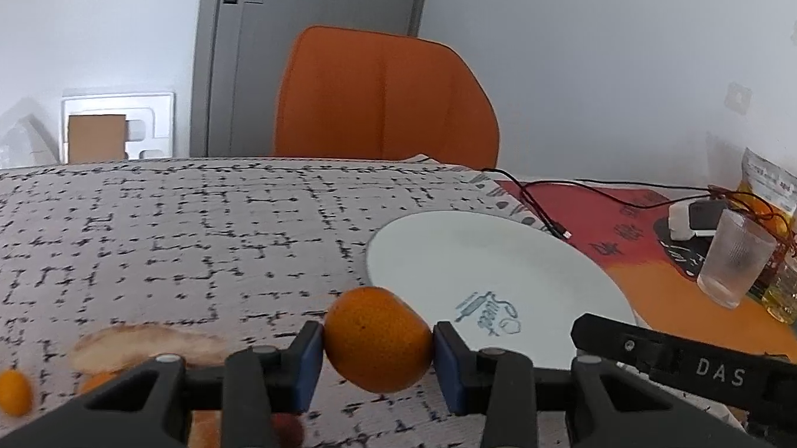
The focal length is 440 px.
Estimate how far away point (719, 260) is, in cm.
41.0
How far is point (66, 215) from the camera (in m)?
0.32
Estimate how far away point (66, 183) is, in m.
0.37
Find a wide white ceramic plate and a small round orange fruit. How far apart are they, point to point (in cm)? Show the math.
Wide white ceramic plate: pixel (513, 286), depth ≈ 34.8 cm
Small round orange fruit: pixel (379, 345), depth ≈ 12.8 cm
Gap in the image plane ≈ 11.0 cm
Depth gap = 34.8 − 12.8 = 22.0 cm
Distance = √(gap in the image plane² + depth gap²) = √(11.0² + 22.0²) = 24.6 cm
